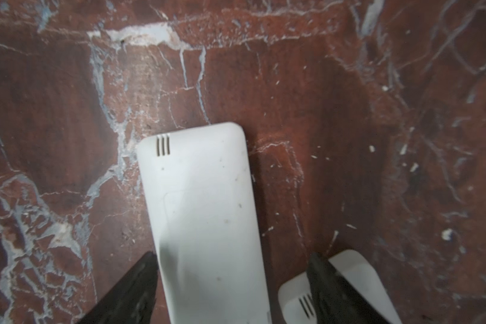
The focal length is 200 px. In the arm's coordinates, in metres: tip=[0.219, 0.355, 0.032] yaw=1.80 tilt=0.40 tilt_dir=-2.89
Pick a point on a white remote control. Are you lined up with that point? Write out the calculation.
White remote control: pixel (205, 213)
Going straight down, the gripper lands at: (227, 254)
Gap right in the picture ~ -0.012 m
Gap up in the picture ~ 0.019 m
Picture right, in the arm's axes = (cos(yaw), sin(yaw)) = (cos(1.80), sin(1.80)) = (-0.227, 0.974)
Picture up, in the arm's axes = (-sin(yaw), cos(yaw)) = (-0.974, -0.227)
Move = gap right * picture right + gap up * picture up = -0.012 * (-0.227, 0.974) + 0.019 * (-0.974, -0.227) = (-0.016, -0.016) m
New position = tip + move = (0.219, 0.355) + (-0.016, -0.016) = (0.203, 0.339) m
Distance to move = sqrt((-0.016)**2 + (-0.016)**2) = 0.023 m
Lined up (within 0.02 m)? 0.023 >= 0.02, so no
